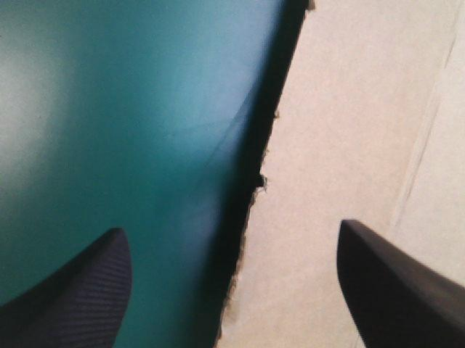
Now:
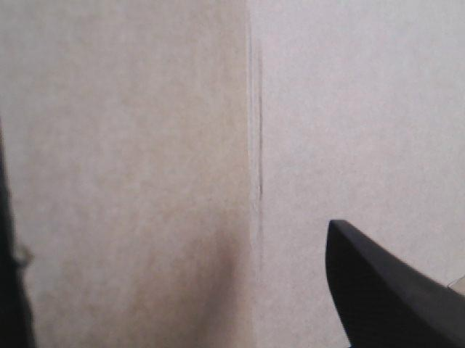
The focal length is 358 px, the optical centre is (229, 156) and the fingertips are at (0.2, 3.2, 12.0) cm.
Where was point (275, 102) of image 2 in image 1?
[438, 139]
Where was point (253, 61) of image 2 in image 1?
[432, 108]
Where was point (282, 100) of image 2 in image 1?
[442, 139]
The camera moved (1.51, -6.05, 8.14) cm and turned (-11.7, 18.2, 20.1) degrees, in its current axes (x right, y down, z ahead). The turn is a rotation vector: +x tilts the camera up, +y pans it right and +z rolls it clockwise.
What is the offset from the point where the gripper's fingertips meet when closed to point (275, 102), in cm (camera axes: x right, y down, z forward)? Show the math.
Same point in image 1: (438, 139)
Lens distortion: small
Without the rotation = (438, 139) rotated by (11.7, -18.2, -20.1) degrees = (284, 23)
Disparity in y = 23 − 102 = -79 px
Pixels from centre = 23 − 156 = -133 px
Depth = (focal length × move down − pixels from centre × move ahead) / disparity = (358 × (-6.05) − (-133) × 8.14) / (-79) = (-2165.9 − (-1082.62)) / (-79) = -1083.28 / (-79) = 13.7 cm
Right of the camera = (x − centre x) × depth / focal length = (275 − 229) × 13.7 / 358 = 1.8 cm
Down from the camera = (y − centre y) × depth / focal length = (102 − 156) × 13.7 / 358 = -2.1 cm
Offset = (right, down, depth) − fingertips = (1.8, -2.1, 13.7) − (0.2, 3.2, 12.0) = (1.6, -5.3, 1.7) cm
Would closing now pinch that exact spot? no
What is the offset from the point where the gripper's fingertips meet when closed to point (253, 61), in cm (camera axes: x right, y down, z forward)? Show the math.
Same point in image 1: (432, 108)
Lens distortion: small
Without the rotation = (432, 108) rotated by (11.7, -18.2, -20.1) degrees = (272, -5)
Disparity in y = -5 − 61 = -66 px
Pixels from centre = -5 − 156 = -161 px
Depth = (focal length × move down − pixels from centre × move ahead) / disparity = (358 × (-6.05) − (-161) × 8.14) / (-66) = (-2165.9 − (-1310.54)) / (-66) = -855.36 / (-66) = 13.0 cm
Right of the camera = (x − centre x) × depth / focal length = (253 − 229) × 13.0 / 358 = 0.9 cm
Down from the camera = (y − centre y) × depth / focal length = (61 − 156) × 13.0 / 358 = -3.4 cm
Offset = (right, down, depth) − fingertips = (0.9, -3.4, 13.0) − (0.2, 3.2, 12.0) = (0.7, -6.6, 1.0) cm
Would closing now pinch that exact spot? no
